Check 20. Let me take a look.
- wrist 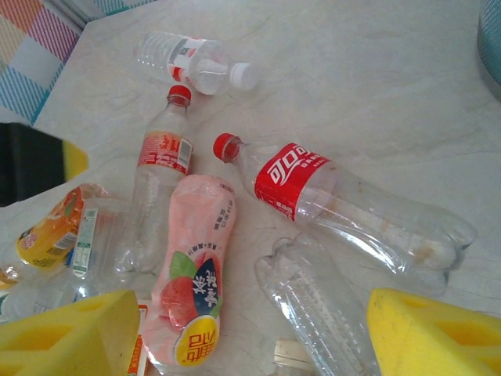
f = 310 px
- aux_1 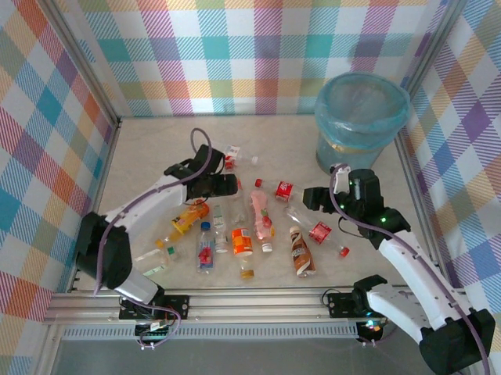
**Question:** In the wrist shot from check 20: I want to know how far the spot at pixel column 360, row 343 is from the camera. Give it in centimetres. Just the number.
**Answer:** 22.8

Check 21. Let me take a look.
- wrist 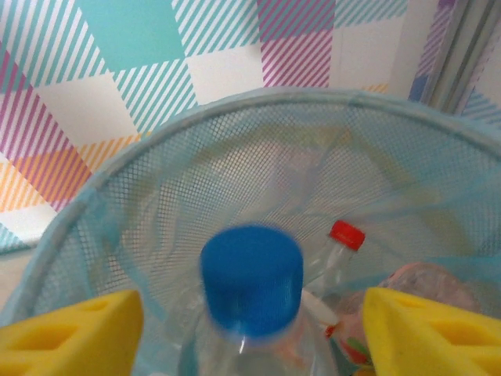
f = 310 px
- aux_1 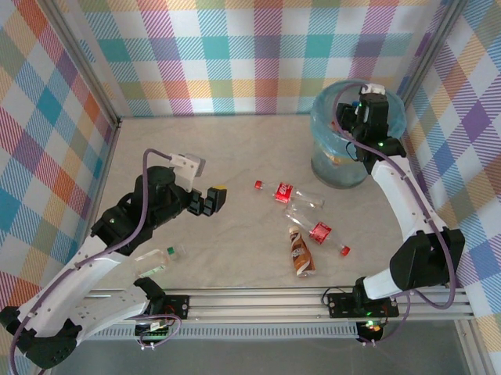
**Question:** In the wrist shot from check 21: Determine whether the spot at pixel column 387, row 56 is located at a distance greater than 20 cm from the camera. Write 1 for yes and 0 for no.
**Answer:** 1

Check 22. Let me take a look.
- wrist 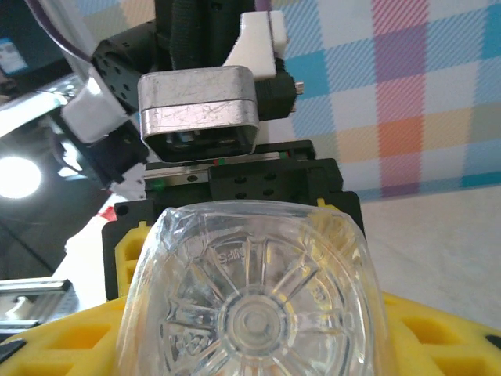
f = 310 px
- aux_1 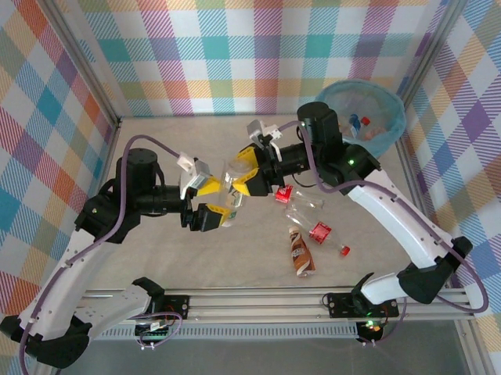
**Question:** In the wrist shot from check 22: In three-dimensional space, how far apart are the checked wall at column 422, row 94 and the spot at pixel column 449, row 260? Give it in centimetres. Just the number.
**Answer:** 31.3

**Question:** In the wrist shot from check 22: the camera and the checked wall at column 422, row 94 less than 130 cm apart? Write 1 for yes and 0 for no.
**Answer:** 1

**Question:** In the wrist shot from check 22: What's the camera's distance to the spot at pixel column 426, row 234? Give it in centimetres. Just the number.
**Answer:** 58.7

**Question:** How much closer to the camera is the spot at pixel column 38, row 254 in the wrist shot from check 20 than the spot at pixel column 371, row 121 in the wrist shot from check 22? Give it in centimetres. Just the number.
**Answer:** 23.8

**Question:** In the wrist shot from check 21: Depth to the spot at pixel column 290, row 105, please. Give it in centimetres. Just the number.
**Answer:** 23.5

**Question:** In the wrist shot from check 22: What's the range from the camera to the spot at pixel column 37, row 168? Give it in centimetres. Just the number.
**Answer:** 109.6

